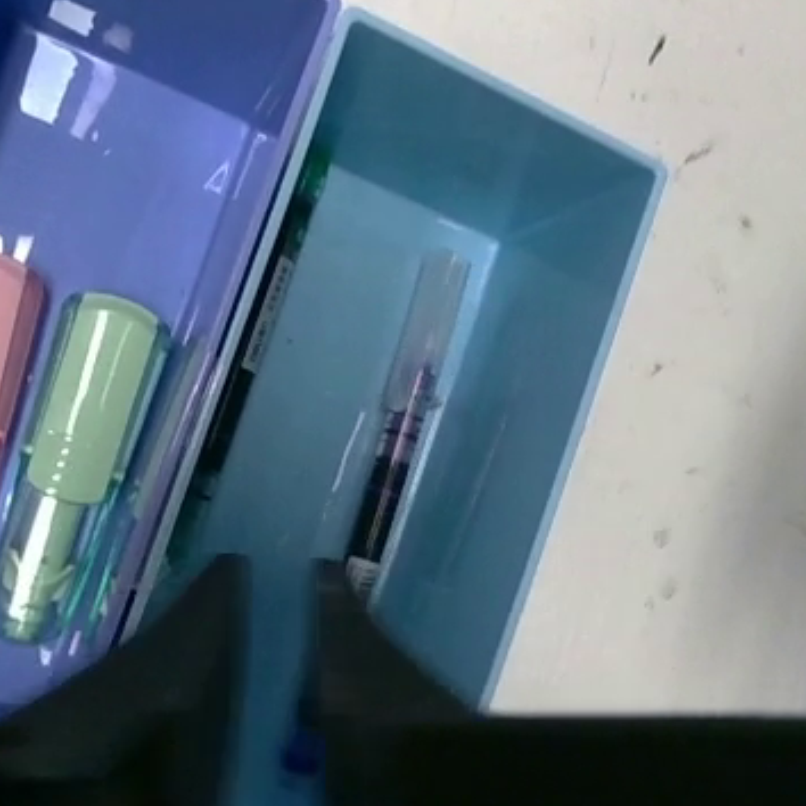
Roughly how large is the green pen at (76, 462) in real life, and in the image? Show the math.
Physical size ≈ 8.4 cm
Edge pixels: (27, 639), (123, 300)
Apparent size = √((123 − 27)² + (639 − 300)²) = 352 px
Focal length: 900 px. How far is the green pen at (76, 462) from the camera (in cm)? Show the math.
Depth = focal length × physical size ÷ apparent size = 900 × 8.4 ÷ 352 = 21.5 cm
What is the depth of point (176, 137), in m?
0.224
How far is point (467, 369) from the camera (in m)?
0.243
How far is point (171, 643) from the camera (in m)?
0.102
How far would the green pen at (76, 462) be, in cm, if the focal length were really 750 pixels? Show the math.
Depth = focal length × physical size ÷ apparent size = 750 × 8.4 ÷ 352 = 17.9 cm
